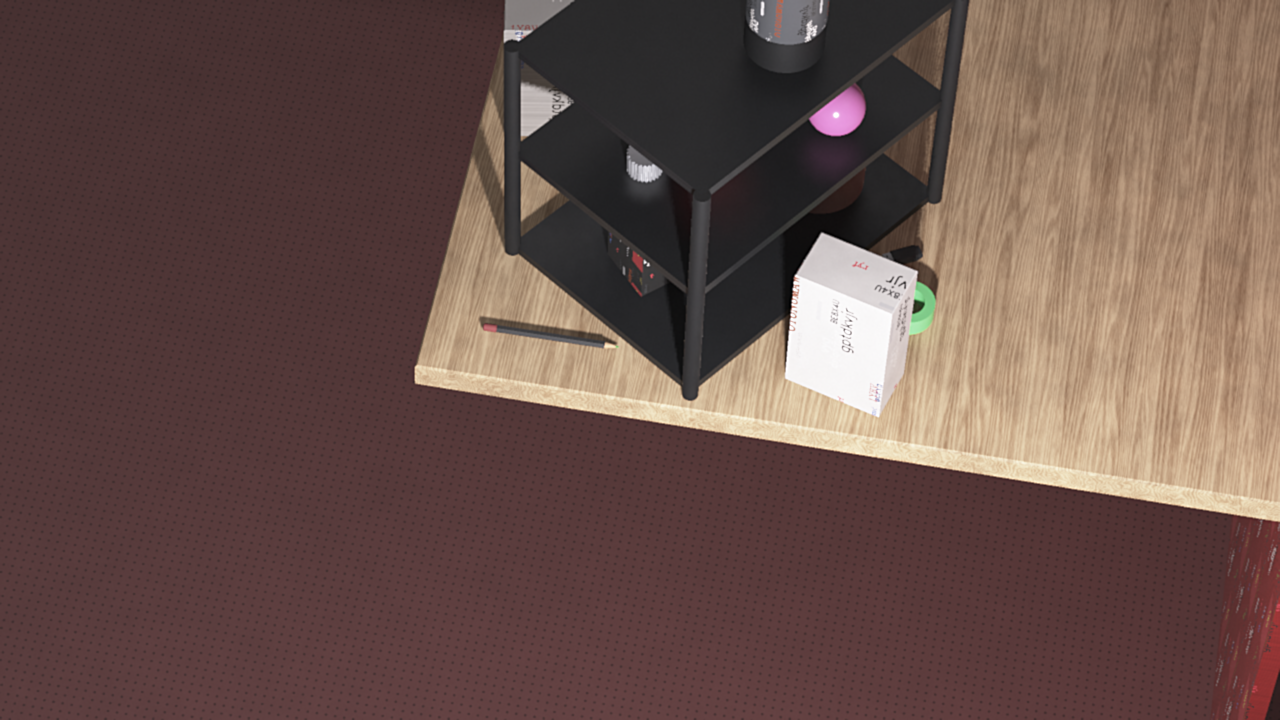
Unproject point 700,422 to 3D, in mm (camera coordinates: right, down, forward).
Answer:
(58, 60, 3735)

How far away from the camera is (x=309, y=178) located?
191.14 inches

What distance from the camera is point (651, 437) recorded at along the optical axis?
463.2 cm

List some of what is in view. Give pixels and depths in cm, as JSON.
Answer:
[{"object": "box", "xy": [850, 324], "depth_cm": 363.2}, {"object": "pencil", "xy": [547, 336], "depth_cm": 376.2}]

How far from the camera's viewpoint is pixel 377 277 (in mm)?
4765

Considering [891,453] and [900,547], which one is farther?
[900,547]

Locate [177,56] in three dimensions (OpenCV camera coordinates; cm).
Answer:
(-59.3, -38.9, 496.9)

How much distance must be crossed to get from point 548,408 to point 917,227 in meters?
0.901

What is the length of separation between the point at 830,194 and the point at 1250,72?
1.826 feet

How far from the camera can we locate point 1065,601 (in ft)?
14.791

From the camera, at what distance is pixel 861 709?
441.4 cm

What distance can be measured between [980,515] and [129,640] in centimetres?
100.6

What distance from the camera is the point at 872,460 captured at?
15.159ft

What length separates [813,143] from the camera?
371.8cm

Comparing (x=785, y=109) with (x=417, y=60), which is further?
(x=417, y=60)

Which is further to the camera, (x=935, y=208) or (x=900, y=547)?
(x=900, y=547)

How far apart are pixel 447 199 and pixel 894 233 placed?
1.103 metres

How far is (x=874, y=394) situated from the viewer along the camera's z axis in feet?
12.131
